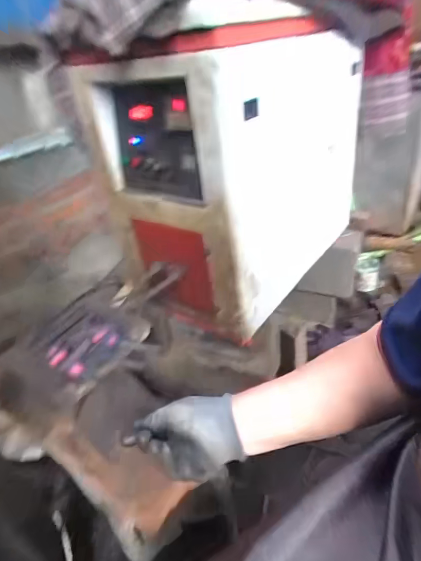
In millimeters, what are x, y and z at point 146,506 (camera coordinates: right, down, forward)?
(-82, 291, 466)

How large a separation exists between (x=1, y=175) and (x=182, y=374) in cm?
87.5

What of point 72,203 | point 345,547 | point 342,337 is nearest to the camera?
point 345,547

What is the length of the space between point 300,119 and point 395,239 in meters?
1.04

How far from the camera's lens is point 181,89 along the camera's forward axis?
517mm

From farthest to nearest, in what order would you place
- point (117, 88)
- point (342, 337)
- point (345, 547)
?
point (342, 337), point (117, 88), point (345, 547)

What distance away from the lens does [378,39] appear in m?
0.75

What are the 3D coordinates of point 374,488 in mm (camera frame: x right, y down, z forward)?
(165, 209, 357)

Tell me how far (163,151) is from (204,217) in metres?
0.13

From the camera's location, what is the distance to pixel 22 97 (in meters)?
1.45

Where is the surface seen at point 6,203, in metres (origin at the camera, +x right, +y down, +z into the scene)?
(-0.682, -0.258, 1.187)

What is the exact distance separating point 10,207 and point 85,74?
793 millimetres

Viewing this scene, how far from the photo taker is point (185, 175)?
61.0cm

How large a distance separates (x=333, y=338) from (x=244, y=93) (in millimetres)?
848

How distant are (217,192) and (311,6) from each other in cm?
32.8

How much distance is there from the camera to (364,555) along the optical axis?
0.33 m

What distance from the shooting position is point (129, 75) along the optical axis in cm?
52.0

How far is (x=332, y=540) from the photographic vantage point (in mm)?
342

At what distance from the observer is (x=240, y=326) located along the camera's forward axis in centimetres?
68.9

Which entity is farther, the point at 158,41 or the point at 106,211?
the point at 106,211

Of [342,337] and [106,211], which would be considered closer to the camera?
[342,337]

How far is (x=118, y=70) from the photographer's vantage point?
0.52 meters

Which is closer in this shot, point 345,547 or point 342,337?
point 345,547
